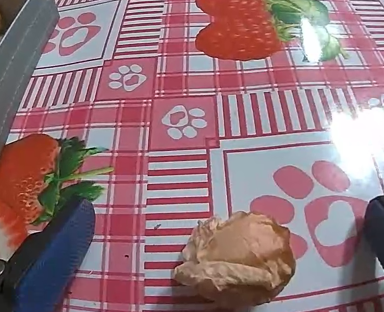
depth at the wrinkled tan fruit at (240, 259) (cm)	8
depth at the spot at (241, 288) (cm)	8
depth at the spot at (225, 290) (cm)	8
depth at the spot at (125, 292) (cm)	10
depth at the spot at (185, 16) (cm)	18
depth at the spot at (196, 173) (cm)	12
